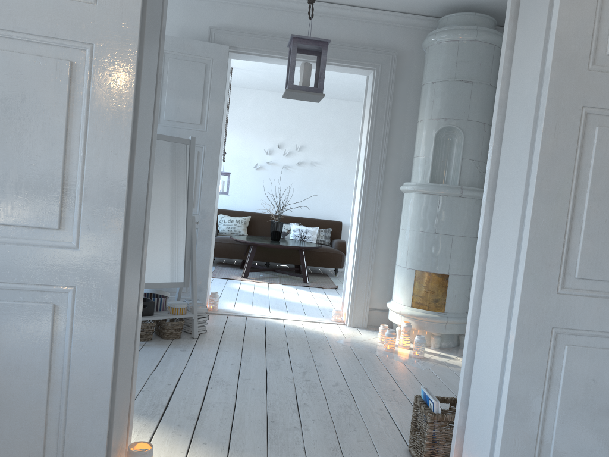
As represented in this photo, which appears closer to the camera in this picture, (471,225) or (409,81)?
(471,225)

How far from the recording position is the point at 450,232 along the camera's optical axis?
4228mm

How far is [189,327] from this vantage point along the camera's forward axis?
403cm

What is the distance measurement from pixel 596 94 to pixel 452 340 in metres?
3.06

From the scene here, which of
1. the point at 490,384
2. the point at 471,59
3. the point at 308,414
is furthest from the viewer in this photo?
the point at 471,59

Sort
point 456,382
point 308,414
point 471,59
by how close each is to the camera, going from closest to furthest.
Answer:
point 308,414 → point 456,382 → point 471,59

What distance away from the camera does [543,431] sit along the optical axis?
176 centimetres

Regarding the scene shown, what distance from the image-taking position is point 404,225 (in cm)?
448

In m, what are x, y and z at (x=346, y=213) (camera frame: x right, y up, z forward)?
(0.70, 0.41, 8.80)

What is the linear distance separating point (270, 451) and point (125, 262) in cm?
113

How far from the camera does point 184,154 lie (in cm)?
395

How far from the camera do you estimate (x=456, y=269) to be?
14.0 feet

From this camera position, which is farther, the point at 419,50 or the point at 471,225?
the point at 419,50

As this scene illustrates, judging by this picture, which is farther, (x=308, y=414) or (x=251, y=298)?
(x=251, y=298)

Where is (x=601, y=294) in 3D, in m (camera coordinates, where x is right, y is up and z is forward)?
(0.98, -0.18, 1.73)

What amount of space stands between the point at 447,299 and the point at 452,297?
5 cm

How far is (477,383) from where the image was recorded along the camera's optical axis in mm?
1983

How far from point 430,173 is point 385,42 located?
4.28 feet

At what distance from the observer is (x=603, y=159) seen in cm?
170

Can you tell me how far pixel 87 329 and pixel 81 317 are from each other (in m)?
0.04

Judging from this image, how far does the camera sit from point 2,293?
5.09 feet

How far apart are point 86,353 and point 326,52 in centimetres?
215

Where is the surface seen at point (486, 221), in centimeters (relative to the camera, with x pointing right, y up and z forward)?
(71, 6, 205)
